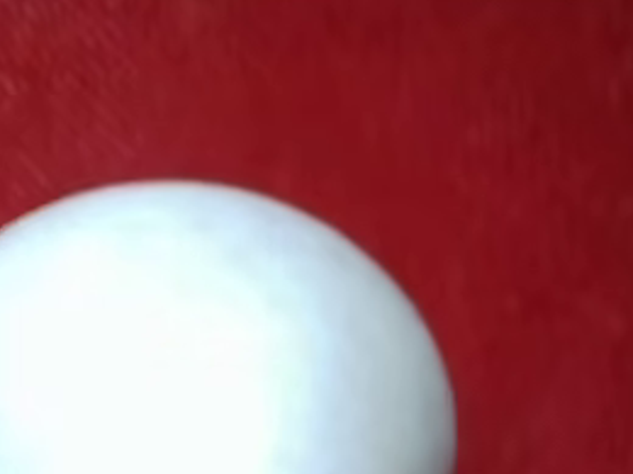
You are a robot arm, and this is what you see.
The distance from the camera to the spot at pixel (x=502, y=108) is 0.268 m.
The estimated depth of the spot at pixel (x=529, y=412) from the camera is 0.263 m.
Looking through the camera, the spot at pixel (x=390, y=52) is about 0.267 m away.
